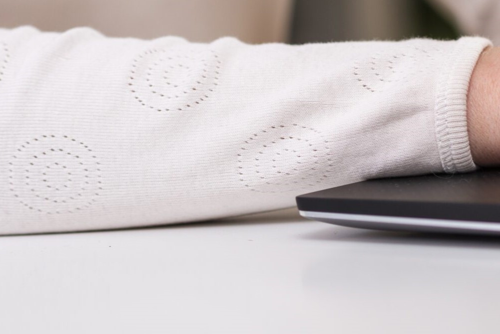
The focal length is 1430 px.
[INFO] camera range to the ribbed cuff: 66.5 cm
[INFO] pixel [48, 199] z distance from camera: 69.3 cm
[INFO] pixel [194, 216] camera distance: 69.3 cm
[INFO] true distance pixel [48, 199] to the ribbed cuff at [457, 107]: 20.6 cm
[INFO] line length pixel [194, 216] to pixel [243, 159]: 3.8 cm
